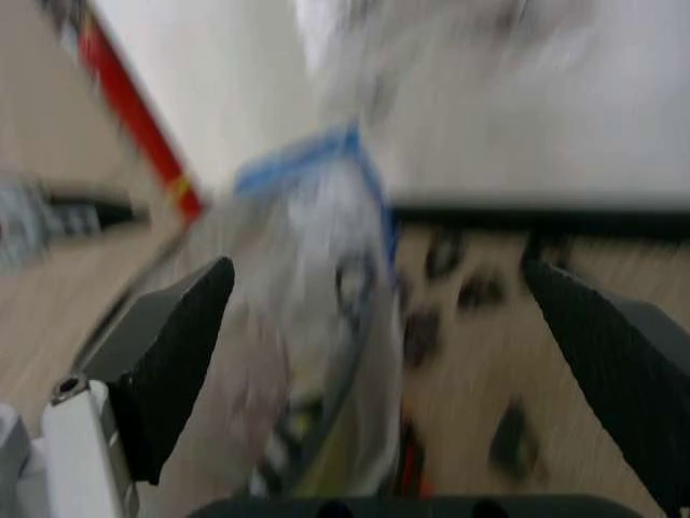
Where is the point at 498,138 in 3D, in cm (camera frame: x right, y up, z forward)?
(19.9, 11.7, 44.0)

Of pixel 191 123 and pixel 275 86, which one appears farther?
pixel 191 123

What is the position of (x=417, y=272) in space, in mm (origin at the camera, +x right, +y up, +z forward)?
(122, -13, 558)

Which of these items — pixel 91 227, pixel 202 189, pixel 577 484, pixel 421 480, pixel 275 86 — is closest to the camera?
pixel 91 227

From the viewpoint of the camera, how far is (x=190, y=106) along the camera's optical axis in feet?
2.542

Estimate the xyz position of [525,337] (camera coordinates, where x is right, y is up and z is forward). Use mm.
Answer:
(224, -69, 423)

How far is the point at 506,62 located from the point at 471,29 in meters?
0.047

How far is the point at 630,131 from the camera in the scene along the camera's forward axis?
0.361 metres

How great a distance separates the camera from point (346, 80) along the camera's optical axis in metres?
0.378

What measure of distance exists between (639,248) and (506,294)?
15.4 cm

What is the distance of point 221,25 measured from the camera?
1.943ft

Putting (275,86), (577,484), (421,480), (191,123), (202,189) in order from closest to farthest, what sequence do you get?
(577,484) < (421,480) < (275,86) < (191,123) < (202,189)

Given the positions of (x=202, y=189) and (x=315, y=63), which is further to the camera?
(x=202, y=189)

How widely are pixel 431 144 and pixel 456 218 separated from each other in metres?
0.099

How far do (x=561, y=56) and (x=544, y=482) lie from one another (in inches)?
12.63

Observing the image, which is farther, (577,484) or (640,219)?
(640,219)

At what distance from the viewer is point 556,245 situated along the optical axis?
1.538 feet

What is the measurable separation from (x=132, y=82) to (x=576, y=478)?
1036mm

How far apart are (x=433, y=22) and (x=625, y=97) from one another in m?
0.206

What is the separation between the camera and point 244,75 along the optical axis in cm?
62.8

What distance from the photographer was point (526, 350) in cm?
41.3

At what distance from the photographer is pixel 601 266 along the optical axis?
430 millimetres

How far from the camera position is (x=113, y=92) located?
2.844ft
